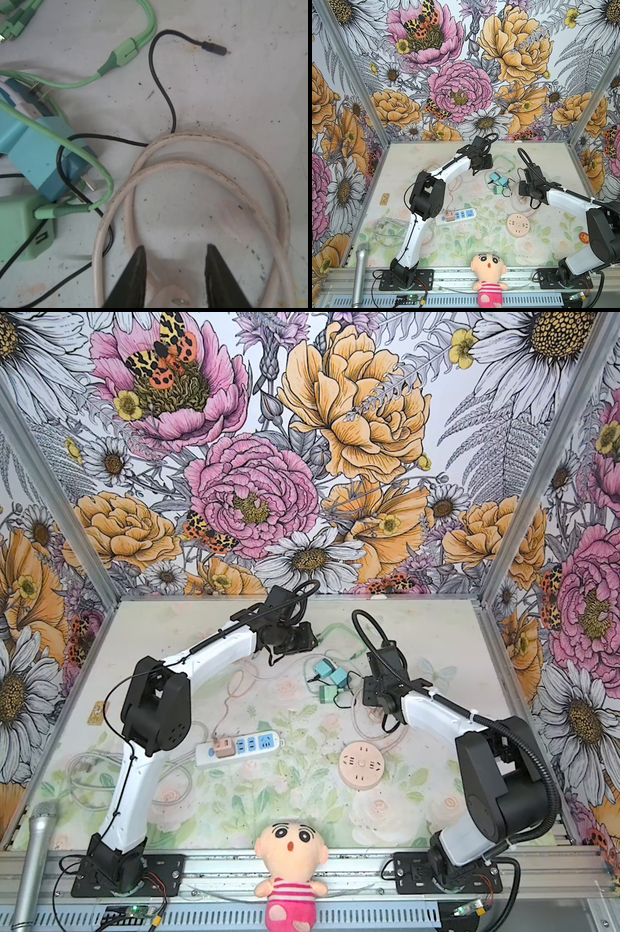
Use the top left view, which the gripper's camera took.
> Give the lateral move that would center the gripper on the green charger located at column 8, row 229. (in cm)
left 11.3
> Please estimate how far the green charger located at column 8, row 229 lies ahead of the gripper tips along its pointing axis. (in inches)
1.3
